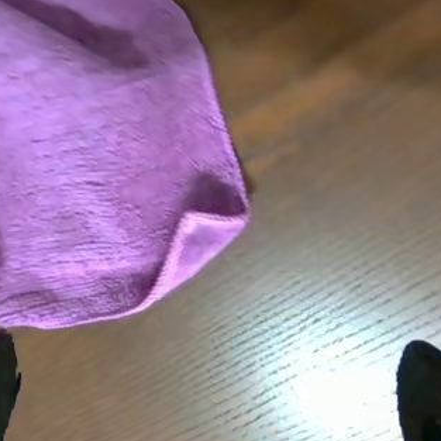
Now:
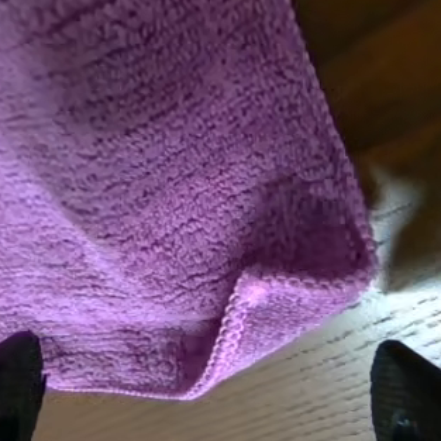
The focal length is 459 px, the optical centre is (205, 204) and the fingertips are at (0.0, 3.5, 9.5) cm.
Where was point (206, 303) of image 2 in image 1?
[160, 248]
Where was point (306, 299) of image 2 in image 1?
[215, 228]
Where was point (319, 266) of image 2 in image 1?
[223, 211]
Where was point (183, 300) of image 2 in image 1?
[148, 245]
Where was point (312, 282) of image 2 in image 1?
[218, 217]
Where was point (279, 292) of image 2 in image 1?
[202, 223]
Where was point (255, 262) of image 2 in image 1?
[191, 209]
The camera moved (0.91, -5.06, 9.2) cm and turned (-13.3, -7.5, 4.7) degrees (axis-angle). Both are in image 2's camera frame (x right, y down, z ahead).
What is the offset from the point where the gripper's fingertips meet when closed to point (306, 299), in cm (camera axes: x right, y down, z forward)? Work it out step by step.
In image 1: (215, 228)
Lens distortion: small
Corrected for the turn = (215, 228) rotated by (13.3, 7.5, -4.7) degrees = (274, 117)
Disparity in y = 117 − 299 = -182 px
Pixels from centre = 117 − 204 = -87 px
Depth = (focal length × move down − pixels from centre × move ahead) / disparity = (459 × (-5.06) − (-87) × 9.2) / (-182) = (-2322.54 − (-800.4)) / (-182) = -1522.14 / (-182) = 8.4 cm
Right of the camera = (x − centre x) × depth / focal length = (306 − 205) × 8.4 / 459 = 1.8 cm
Down from the camera = (y − centre y) × depth / focal length = (299 − 204) × 8.4 / 459 = 1.7 cm
Offset = (right, down, depth) − fingertips = (1.8, 1.7, 8.4) − (0.0, 3.5, 9.5) = (1.8, -1.8, -1.1) cm
Between the fingers? no
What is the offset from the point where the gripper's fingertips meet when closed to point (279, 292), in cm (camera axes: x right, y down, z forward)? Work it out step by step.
In image 1: (202, 223)
Lens distortion: small
Corrected for the turn = (202, 223) rotated by (13.3, 7.5, -4.7) degrees = (260, 113)
Disparity in y = 113 − 292 = -179 px
Pixels from centre = 113 − 204 = -91 px
Depth = (focal length × move down − pixels from centre × move ahead) / disparity = (459 × (-5.06) − (-91) × 9.2) / (-179) = (-2322.54 − (-837.2)) / (-179) = -1485.34 / (-179) = 8.3 cm
Right of the camera = (x − centre x) × depth / focal length = (279 − 205) × 8.3 / 459 = 1.3 cm
Down from the camera = (y − centre y) × depth / focal length = (292 − 204) × 8.3 / 459 = 1.6 cm
Offset = (right, down, depth) − fingertips = (1.3, 1.6, 8.3) − (0.0, 3.5, 9.5) = (1.3, -1.9, -1.2) cm
Between the fingers? no
